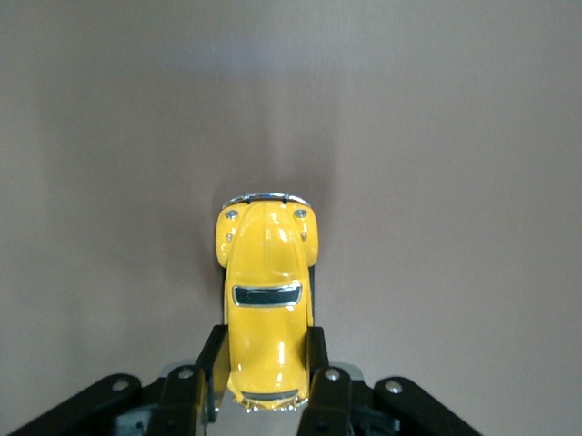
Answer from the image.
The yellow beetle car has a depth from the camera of 146 millimetres.
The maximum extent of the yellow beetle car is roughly 96 millimetres.
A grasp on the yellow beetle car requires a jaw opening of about 38 millimetres.
